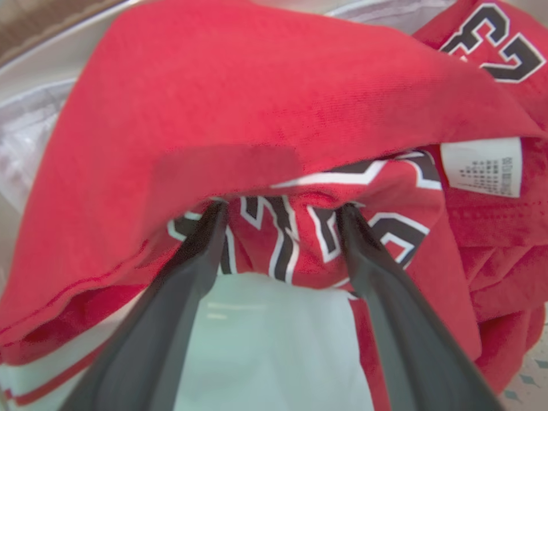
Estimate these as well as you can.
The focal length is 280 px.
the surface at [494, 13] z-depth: 0.115 metres
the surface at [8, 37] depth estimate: 0.087 metres
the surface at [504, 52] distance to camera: 0.116 metres
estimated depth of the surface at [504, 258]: 0.121 metres
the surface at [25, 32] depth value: 0.089 metres
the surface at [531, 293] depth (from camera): 0.124 metres
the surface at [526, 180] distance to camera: 0.104 metres
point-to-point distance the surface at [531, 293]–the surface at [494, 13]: 0.127 metres
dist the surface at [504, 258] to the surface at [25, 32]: 0.206 metres
